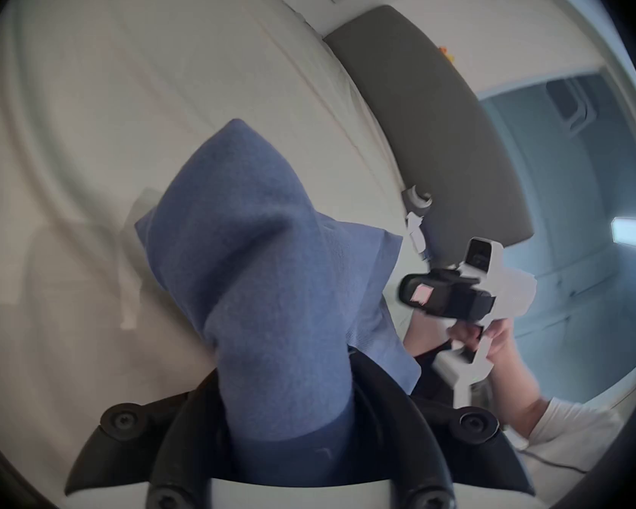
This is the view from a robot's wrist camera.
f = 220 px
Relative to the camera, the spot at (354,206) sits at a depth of 0.271 metres.
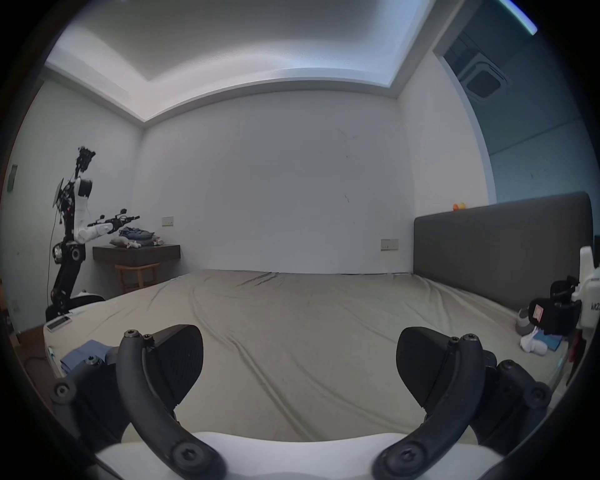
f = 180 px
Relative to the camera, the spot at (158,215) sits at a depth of 1.525 metres.
